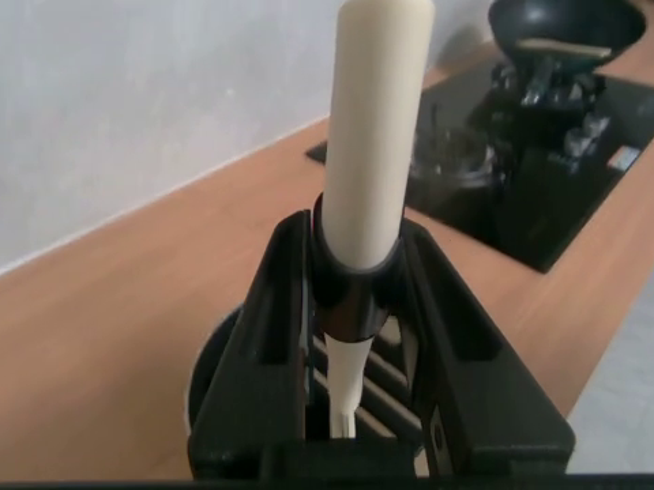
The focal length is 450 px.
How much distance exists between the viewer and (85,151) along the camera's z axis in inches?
23.55

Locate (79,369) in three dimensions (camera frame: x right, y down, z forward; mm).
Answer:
(-256, 129, 450)

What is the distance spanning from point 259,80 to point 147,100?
21.9 centimetres

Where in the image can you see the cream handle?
(371, 150)

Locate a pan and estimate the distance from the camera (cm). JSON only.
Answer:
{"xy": [566, 25], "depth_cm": 93.5}

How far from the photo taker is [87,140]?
595 millimetres

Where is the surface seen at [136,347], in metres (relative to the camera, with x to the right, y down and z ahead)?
(-0.206, 0.111, 0.474)

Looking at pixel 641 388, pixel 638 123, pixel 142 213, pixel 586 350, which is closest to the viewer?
pixel 586 350

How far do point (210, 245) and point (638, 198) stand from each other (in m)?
0.61

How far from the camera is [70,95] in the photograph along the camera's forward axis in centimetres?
55.0

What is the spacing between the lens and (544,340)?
46.4 cm

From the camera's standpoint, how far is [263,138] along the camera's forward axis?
855mm

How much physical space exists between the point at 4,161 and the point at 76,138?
89mm

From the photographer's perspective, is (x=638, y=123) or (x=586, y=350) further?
(x=638, y=123)

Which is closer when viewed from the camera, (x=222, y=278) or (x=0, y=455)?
(x=0, y=455)

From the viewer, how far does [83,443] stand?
0.39 m

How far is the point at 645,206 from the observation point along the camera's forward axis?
2.037ft

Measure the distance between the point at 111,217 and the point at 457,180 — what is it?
0.53m

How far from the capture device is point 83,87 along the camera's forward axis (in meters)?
0.56
